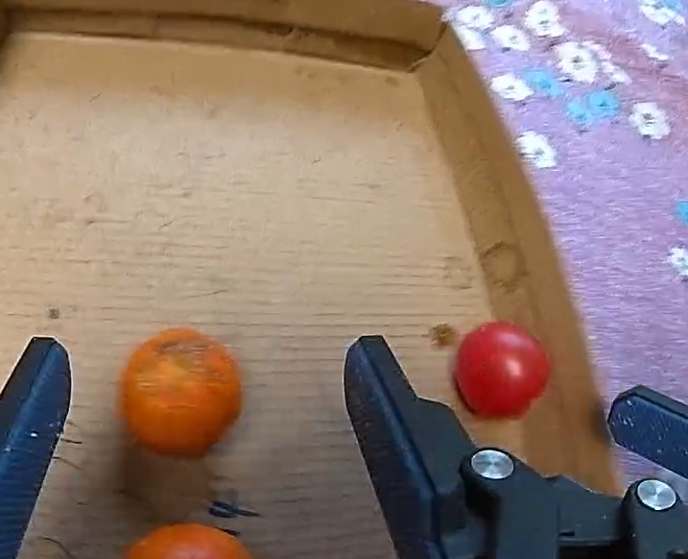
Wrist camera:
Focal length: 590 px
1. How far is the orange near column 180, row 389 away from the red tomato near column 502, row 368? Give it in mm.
100 mm
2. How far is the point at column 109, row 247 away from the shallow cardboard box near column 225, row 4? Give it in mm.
118 mm
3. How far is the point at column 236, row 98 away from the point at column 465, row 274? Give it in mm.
114 mm
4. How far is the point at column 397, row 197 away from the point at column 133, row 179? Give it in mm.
101 mm
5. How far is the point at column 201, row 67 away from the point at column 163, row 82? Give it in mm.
20 mm
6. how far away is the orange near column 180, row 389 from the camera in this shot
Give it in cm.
14 cm
